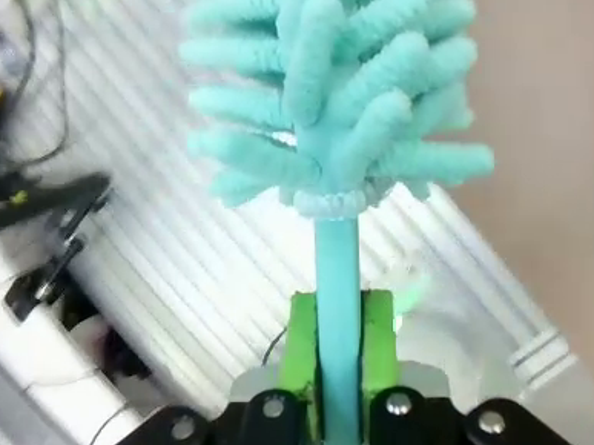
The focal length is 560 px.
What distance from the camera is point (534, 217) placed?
1.420 feet

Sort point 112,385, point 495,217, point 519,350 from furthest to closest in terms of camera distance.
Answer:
point 112,385
point 519,350
point 495,217

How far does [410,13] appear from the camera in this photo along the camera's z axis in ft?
0.313

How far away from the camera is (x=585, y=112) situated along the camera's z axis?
1.302ft

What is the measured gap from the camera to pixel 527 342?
1.972 ft

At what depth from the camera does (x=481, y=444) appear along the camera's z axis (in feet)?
0.297

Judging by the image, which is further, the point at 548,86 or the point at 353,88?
the point at 548,86

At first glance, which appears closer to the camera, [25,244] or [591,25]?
[591,25]

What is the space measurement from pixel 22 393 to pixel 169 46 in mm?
546

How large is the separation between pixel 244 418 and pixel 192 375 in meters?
0.698

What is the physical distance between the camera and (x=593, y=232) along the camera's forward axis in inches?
16.52

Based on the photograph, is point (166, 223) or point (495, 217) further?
point (166, 223)

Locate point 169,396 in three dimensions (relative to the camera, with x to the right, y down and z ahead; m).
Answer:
(-0.190, 0.260, 0.784)

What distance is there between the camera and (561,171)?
1.366ft

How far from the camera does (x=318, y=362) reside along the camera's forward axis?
0.401 feet

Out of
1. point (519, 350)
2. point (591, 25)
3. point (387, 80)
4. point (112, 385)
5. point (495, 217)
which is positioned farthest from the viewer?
point (112, 385)

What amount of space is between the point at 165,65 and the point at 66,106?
17.1cm

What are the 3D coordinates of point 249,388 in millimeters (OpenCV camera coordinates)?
(-10, 35, 112)

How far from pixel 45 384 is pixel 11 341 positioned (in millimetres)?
79

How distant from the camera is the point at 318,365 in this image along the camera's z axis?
12.2 centimetres

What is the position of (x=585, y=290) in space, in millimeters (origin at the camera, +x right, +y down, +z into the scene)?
(250, 62, 434)

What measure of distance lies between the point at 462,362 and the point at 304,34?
0.540m

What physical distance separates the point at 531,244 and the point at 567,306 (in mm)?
67
